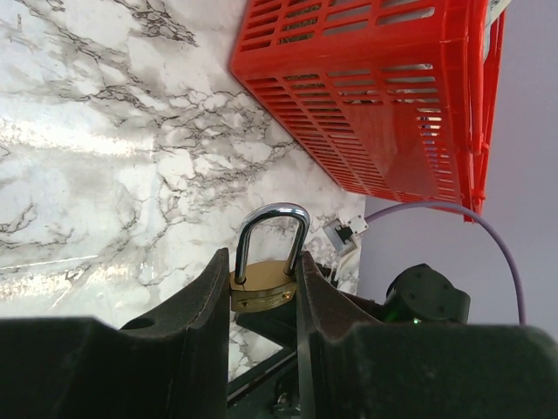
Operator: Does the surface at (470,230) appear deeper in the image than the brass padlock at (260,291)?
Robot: Yes.
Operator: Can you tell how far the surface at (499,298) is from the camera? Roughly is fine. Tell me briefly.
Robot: Roughly 69 centimeters from the viewpoint.
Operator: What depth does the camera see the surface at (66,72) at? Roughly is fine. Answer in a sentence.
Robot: It's about 23 centimeters away.
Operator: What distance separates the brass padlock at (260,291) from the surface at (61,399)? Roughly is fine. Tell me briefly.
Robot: 11 centimeters
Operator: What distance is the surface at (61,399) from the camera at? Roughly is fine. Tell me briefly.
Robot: Looks like 3 centimeters.
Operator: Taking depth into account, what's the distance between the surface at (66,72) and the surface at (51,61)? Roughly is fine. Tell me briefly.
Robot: Around 1 centimeter, point to point.
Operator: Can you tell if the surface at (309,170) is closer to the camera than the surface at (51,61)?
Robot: No.
